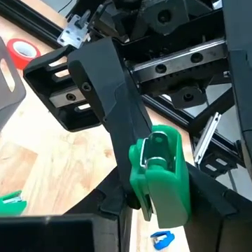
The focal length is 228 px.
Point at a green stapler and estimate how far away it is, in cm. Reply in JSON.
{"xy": [159, 178], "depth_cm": 7.2}
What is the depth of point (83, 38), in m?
0.60
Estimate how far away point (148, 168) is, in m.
0.07
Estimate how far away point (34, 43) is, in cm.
49.8
